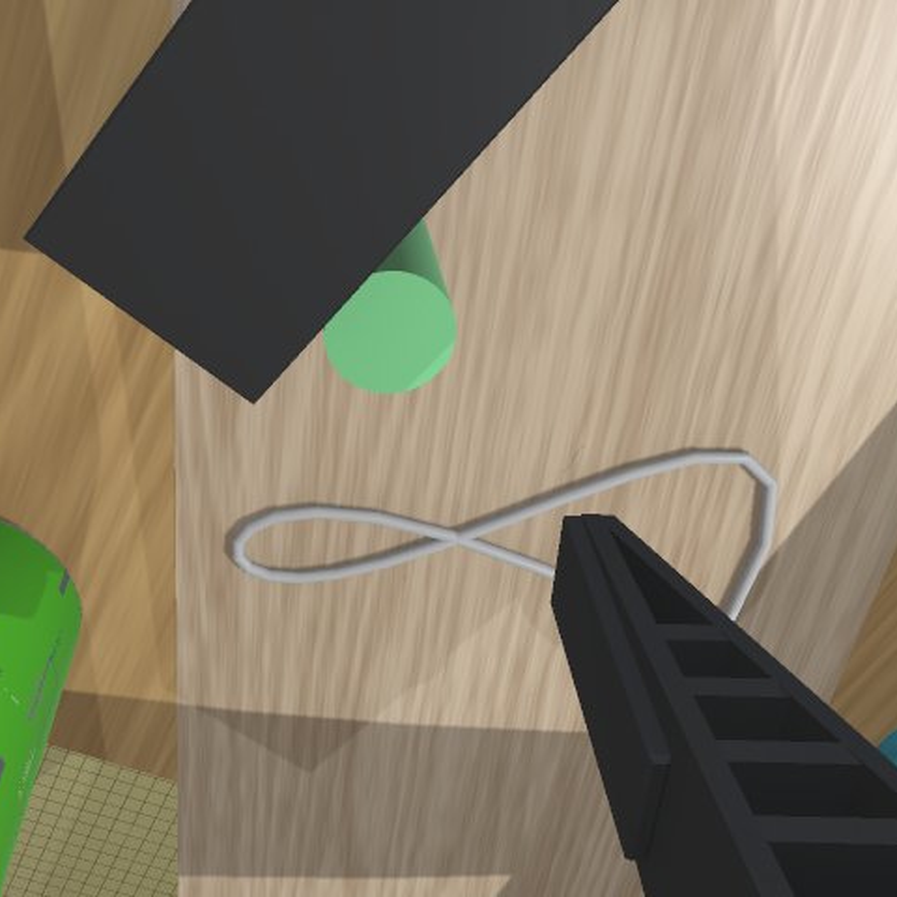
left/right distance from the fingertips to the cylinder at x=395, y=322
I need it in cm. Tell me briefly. 2 centimeters to the right, more or less.
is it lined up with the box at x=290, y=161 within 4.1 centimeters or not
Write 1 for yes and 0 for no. 1
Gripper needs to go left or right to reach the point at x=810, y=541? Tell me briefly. Right for the point at x=810, y=541.
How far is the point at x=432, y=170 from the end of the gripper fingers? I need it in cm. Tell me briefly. Approximately 10 centimeters.
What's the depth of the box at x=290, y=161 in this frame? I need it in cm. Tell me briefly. About 18 centimeters.
